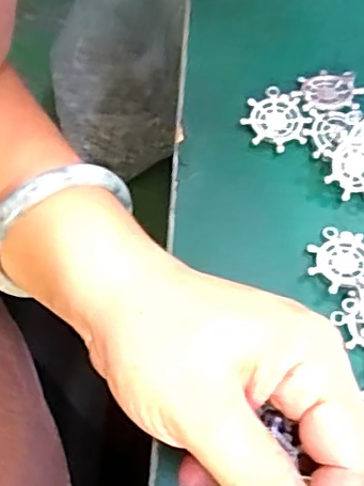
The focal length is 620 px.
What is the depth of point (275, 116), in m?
0.30
